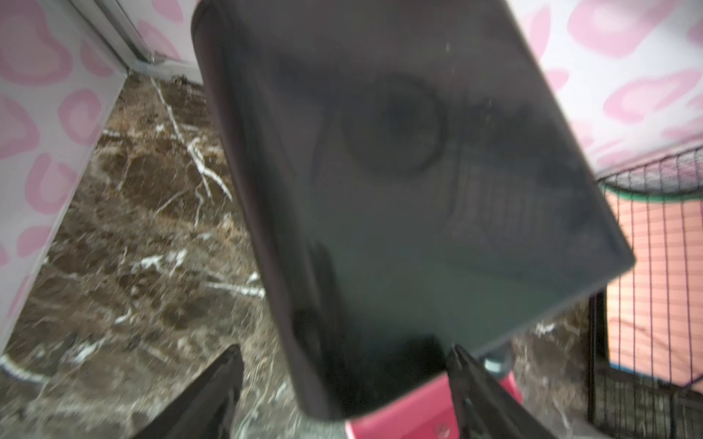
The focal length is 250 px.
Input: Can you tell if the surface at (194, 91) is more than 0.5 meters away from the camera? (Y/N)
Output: N
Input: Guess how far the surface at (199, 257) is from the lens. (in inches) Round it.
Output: 11 inches
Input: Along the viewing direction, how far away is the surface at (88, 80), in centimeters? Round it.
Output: 28 centimeters
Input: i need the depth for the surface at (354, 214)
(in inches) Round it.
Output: 4 inches
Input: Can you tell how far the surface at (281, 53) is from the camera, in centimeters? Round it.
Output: 12 centimeters
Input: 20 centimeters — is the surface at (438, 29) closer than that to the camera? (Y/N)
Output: Y
